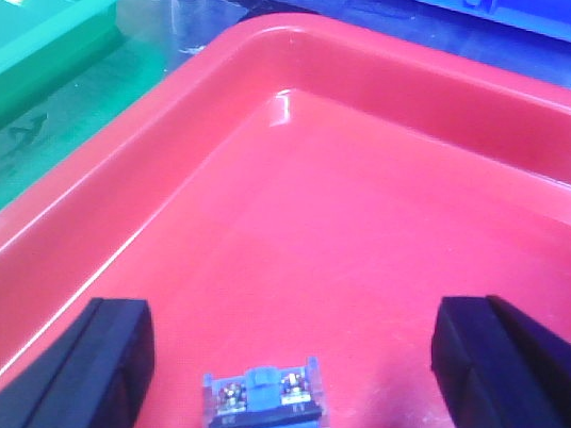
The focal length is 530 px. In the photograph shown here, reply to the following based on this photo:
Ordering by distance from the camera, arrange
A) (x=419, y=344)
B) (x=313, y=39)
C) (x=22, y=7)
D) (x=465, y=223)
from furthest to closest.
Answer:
(x=22, y=7) > (x=313, y=39) > (x=465, y=223) > (x=419, y=344)

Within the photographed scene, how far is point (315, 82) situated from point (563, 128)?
0.105 m

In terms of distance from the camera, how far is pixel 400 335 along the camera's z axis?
0.561 ft

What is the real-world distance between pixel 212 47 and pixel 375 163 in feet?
0.280

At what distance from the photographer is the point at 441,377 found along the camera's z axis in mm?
107

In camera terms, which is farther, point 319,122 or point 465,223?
point 319,122

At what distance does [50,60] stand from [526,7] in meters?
0.238

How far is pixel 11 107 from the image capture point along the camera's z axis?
0.237m

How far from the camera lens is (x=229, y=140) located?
223 mm

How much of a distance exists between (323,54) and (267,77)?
0.027 metres

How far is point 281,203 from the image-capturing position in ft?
0.677

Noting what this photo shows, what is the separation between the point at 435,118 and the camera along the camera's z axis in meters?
0.222

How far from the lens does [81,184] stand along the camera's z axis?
0.573 feet

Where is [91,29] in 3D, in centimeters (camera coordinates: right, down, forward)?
(-9.4, -9.0, 25.5)

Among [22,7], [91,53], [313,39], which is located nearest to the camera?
[313,39]

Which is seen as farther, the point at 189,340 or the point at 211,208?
the point at 211,208

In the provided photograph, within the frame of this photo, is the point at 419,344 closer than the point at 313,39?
Yes

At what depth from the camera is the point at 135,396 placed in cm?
10.5

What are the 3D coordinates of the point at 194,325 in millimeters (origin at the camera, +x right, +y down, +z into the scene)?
(-30, 36, 174)

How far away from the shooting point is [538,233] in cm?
19.5

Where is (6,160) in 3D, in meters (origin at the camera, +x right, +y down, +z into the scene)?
(-0.117, -0.023, 0.225)

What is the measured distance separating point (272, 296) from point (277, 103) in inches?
3.88

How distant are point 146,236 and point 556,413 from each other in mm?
149
